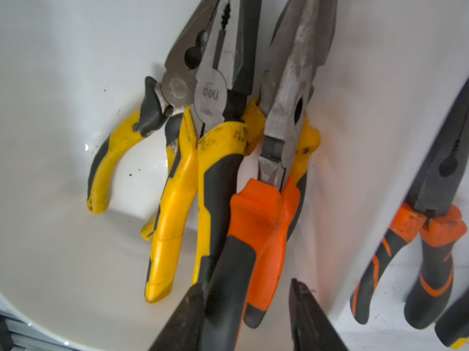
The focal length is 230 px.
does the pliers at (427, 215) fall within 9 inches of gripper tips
Yes
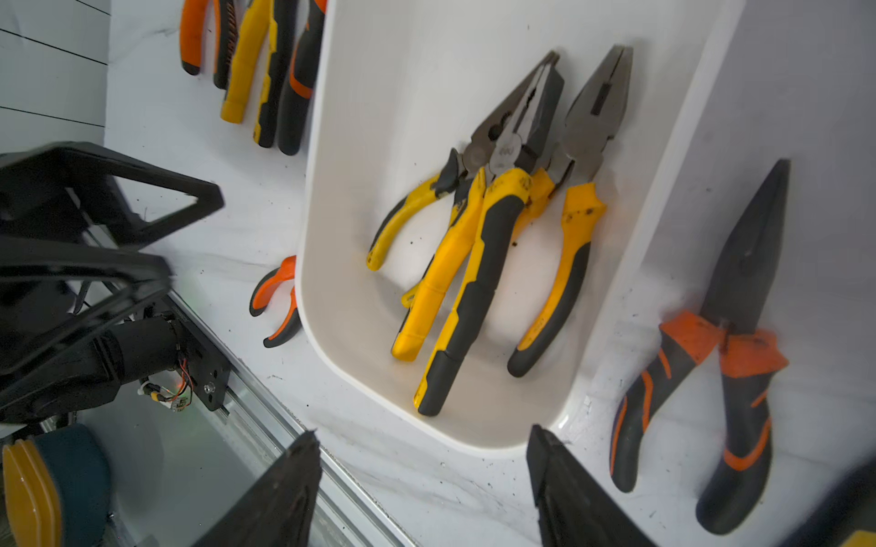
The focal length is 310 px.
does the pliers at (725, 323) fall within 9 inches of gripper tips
Yes
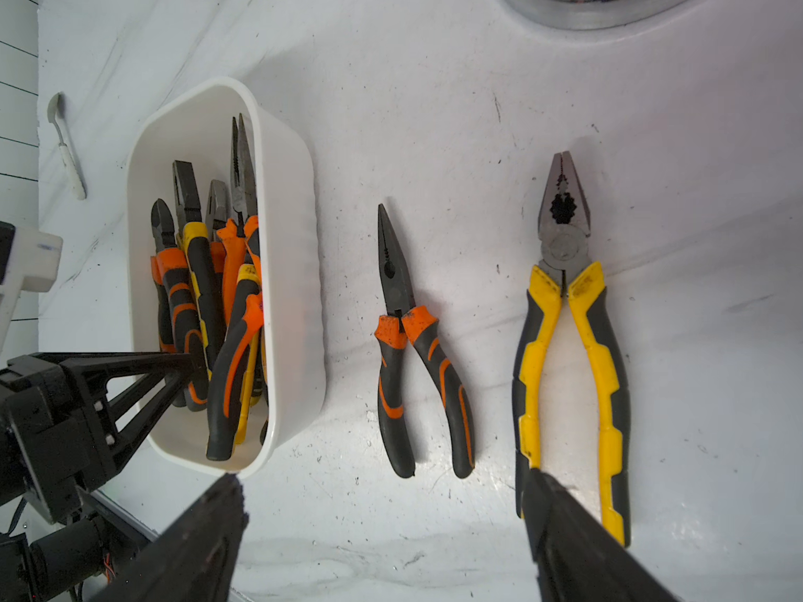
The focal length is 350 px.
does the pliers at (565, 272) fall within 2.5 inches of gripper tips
No
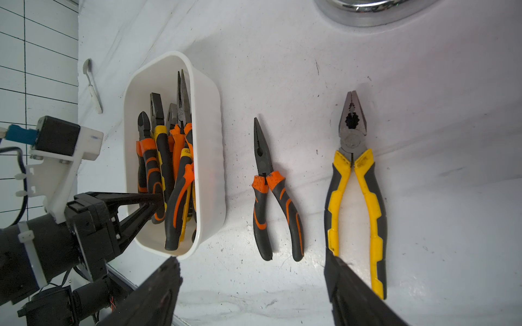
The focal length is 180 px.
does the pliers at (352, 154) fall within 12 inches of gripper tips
Yes
